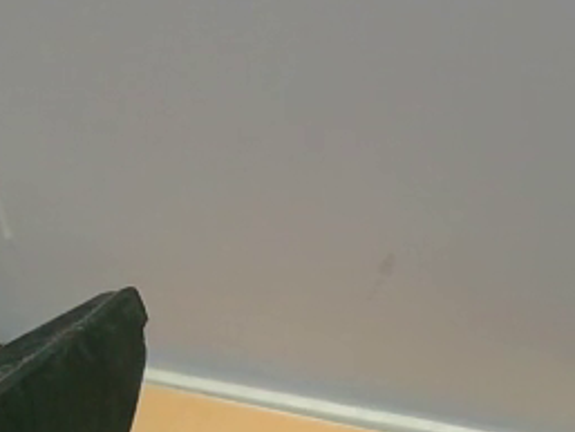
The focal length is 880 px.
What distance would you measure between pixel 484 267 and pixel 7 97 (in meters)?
0.20

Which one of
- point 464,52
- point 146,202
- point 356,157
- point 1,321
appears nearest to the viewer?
point 464,52

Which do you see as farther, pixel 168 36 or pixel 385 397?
pixel 385 397

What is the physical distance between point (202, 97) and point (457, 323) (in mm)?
156

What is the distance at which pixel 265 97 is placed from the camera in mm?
306

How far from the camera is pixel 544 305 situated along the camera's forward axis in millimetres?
359

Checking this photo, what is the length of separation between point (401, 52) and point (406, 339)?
17.2 cm

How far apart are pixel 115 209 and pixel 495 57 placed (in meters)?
0.18

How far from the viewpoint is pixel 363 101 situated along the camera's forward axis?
29.6 cm

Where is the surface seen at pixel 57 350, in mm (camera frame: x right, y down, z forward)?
(-30, 18, 120)

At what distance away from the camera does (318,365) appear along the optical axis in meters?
0.44

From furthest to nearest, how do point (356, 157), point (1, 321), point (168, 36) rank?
point (1, 321)
point (356, 157)
point (168, 36)

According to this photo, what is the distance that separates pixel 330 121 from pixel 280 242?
79 millimetres

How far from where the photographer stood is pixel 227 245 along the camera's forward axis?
1.253 feet

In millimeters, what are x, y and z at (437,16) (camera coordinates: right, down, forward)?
(45, -60, 261)

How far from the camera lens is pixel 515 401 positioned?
426 millimetres

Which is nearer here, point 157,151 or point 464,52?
point 464,52

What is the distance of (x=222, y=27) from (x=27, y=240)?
0.575 feet

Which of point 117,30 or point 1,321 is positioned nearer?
point 117,30

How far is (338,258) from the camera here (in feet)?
1.21

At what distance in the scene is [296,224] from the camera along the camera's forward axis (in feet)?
1.18

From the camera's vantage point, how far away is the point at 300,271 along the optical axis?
38.4 cm

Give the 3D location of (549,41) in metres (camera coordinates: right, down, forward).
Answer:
(0.079, -0.053, 0.256)
